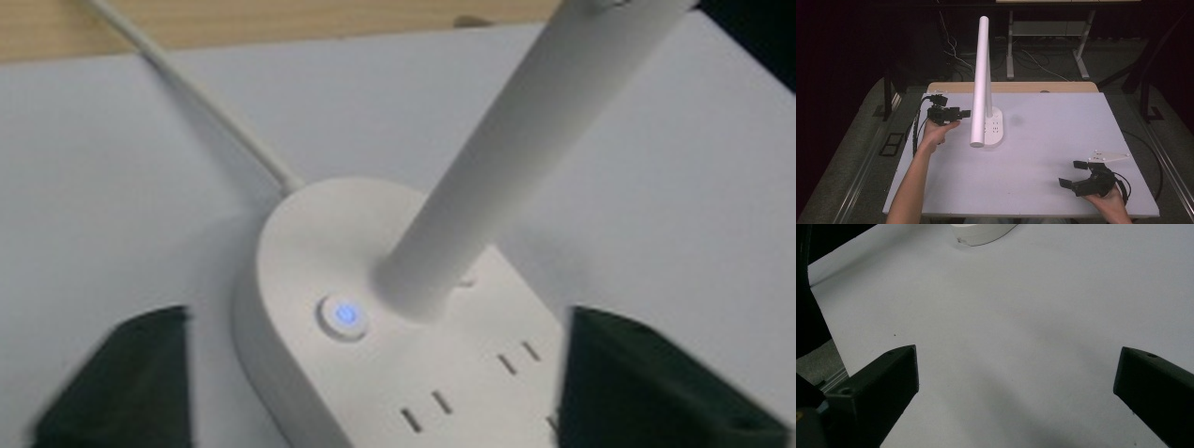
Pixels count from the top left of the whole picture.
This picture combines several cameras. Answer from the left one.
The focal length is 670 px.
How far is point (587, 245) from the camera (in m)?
0.319
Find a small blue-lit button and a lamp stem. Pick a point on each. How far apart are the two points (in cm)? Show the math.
Small blue-lit button: pixel (338, 317), depth ~ 19.7 cm
Lamp stem: pixel (529, 128), depth ~ 15.3 cm
Gap across the image ~ 6.1 cm
Depth gap = 19.7 - 15.3 = 4.4 cm
Distance = sqrt(gap across the image**2 + depth gap**2) = sqrt(6.1**2 + 4.4**2) = 7.5 cm
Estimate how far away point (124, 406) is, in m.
0.072
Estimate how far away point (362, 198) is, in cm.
23.3
